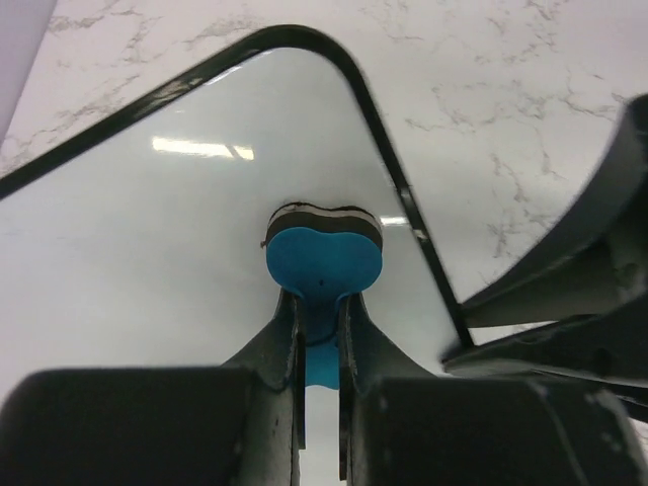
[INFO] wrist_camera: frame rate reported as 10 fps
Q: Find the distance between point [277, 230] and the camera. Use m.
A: 0.120 m from the camera.
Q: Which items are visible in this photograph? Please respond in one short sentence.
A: A blue eraser-like object, a white board with a black rim, a marbled surface and dark gripper parts are visible.
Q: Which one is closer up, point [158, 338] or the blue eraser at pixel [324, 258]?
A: The blue eraser at pixel [324, 258], by the look of it.
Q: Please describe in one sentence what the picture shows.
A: The picture shows a dark gripper positioned at a blue, double-lobed object with a dark and pale layered edge, on a glossy white panel with a black rim that rests on a marbled surface.
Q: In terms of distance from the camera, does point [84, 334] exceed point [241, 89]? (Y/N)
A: Y
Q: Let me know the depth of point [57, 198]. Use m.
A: It's 0.120 m away.
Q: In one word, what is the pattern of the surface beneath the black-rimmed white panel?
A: Marbled
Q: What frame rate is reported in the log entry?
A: 10 fps
